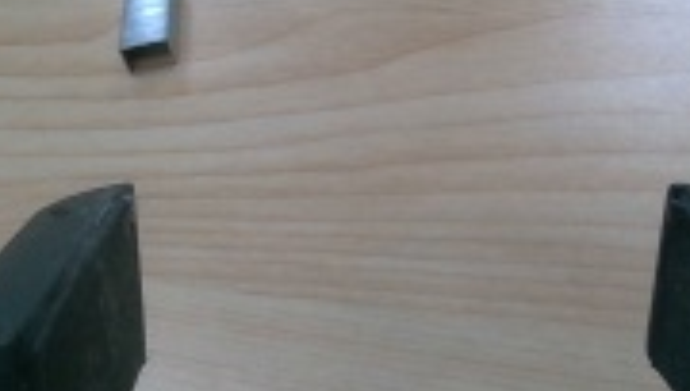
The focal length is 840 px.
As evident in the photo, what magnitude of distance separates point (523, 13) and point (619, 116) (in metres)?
0.041

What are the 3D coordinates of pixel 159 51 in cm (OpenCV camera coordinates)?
(-4.6, -3.6, 20.6)

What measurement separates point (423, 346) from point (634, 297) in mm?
37

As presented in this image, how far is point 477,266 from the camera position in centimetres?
15.1

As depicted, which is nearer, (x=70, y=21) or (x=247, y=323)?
(x=247, y=323)

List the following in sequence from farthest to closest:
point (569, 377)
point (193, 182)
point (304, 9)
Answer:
point (304, 9)
point (193, 182)
point (569, 377)

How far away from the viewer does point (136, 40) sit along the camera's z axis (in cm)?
20.6

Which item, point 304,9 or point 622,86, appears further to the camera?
point 304,9

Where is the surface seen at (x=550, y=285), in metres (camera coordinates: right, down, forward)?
(0.036, 0.016, 0.146)

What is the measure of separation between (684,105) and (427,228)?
0.192 feet

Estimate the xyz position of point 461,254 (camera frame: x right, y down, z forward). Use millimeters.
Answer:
(21, 11, 154)

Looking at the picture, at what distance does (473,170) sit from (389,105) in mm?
28

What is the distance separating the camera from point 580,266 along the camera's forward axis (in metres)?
0.147

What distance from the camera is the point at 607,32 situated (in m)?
0.188

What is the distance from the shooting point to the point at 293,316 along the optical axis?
0.151 meters

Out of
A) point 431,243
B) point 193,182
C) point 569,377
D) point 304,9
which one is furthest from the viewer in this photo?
point 304,9

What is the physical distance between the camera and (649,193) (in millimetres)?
156

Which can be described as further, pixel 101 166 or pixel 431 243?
pixel 101 166

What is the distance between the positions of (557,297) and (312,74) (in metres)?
0.082

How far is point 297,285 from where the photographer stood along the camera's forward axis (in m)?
0.156

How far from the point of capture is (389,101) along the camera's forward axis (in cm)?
18.5

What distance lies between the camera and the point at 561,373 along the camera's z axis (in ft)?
0.441

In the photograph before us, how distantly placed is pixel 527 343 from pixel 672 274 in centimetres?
4.6
